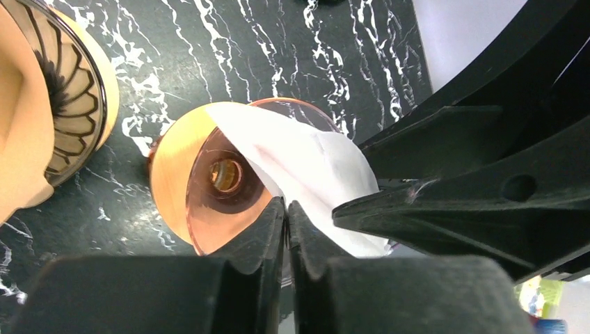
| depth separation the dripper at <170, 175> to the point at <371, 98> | 295 millimeters |
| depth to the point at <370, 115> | 514 millimeters |
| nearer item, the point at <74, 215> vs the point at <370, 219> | The point at <370, 219> |
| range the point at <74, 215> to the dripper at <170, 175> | 166 millimeters |
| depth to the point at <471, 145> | 135 millimeters |
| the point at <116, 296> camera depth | 31 millimeters |
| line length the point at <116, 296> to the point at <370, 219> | 112 millimeters |
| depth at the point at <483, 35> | 517 millimeters |
